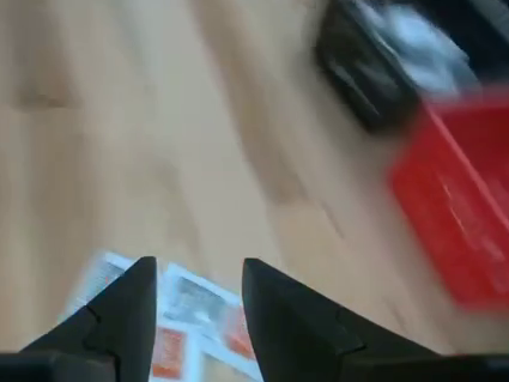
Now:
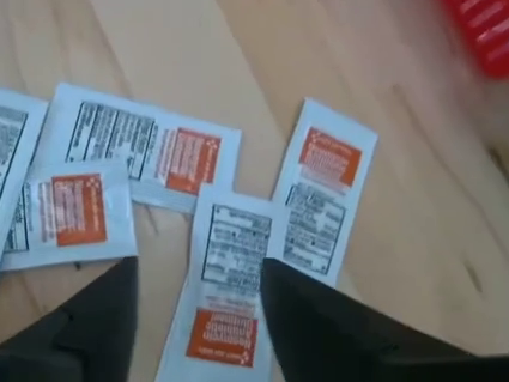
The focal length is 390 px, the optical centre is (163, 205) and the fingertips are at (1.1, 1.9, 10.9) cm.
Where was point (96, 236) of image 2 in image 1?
[175, 375]
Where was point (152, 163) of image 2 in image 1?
[220, 329]
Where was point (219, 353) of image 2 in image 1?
out of view
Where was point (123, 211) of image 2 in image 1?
[196, 360]
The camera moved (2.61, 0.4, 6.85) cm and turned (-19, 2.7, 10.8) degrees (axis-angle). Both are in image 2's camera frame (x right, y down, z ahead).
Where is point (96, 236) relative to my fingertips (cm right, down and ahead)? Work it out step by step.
In image 1: (175, 375)
Lens distortion: small
Corrected for the turn = (175, 375) rotated by (19, -2.7, -10.8) degrees = (174, 234)
Disparity in x = 174 - 96 = 78 px
Pixels from centre = 174 - 163 = 11 px
Depth = (focal length * move right - pixels from centre * move ahead) / disparity = (390 * 2.61 - 11 * 6.85) / 78 = (1017.9 - 75.35) / 78 = 942.55 / 78 = 12.1 cm
Right of the camera = (x - centre x) * depth / focal length = (96 - 163) * 12.1 / 390 = -2.1 cm
Down from the camera = (y - centre y) * depth / focal length = (236 - 205) * 12.1 / 390 = 1.0 cm
From the fingertips = (right, down, depth) - fingertips = (-2.1, 1.0, 12.1) - (1.1, 1.9, 10.9) = (-3.2, -0.9, 1.2) cm
Would closing now pinch that exact spot? maybe
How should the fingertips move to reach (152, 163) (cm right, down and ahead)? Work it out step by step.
In image 1: (220, 329)
Lens distortion: small
Corrected for the turn = (220, 329) rotated by (19, -2.7, -10.8) degrees = (208, 186)
Disparity in x = 208 - 152 = 56 px
Pixels from centre = 208 - 163 = 45 px
Depth = (focal length * move right - pixels from centre * move ahead) / disparity = (390 * 2.61 - 45 * 6.85) / 56 = (1017.9 - 308.25) / 56 = 709.65 / 56 = 12.7 cm
Right of the camera = (x - centre x) * depth / focal length = (152 - 163) * 12.7 / 390 = -0.4 cm
Down from the camera = (y - centre y) * depth / focal length = (163 - 205) * 12.7 / 390 = -1.4 cm
From the fingertips = (right, down, depth) - fingertips = (-0.4, -1.4, 12.7) - (1.1, 1.9, 10.9) = (-1.5, -3.3, 1.8) cm
Would closing now pinch that exact spot? no
